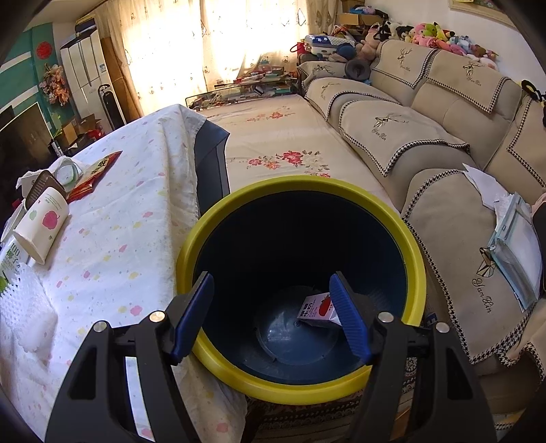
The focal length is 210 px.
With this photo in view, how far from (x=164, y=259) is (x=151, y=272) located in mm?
15

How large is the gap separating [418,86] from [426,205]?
1085mm

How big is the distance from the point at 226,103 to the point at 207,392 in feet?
8.009

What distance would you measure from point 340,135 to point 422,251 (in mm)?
947

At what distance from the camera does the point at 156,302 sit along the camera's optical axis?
0.378 ft

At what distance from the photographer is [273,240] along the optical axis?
28.6cm

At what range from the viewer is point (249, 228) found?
0.260m

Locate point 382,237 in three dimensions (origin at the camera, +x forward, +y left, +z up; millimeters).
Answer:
(205, -120, -15)

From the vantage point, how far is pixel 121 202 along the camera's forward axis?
18.3 cm

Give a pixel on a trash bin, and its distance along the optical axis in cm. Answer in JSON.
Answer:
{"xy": [218, 351], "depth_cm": 14.0}

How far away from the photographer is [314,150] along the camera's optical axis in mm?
1155

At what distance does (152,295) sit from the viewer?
0.386ft

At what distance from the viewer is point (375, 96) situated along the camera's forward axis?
1.113 m

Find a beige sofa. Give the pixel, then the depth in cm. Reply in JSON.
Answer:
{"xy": [427, 143], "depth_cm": 63.4}

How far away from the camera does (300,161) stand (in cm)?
108.7

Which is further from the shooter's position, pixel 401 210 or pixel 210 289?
pixel 401 210

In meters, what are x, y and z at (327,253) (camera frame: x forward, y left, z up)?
(0.292, -0.080, -0.043)

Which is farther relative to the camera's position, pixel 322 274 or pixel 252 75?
pixel 252 75

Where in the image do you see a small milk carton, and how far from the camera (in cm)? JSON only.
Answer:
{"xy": [316, 310], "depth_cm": 30.1}

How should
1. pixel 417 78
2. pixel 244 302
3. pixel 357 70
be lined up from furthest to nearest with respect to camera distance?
1. pixel 357 70
2. pixel 417 78
3. pixel 244 302
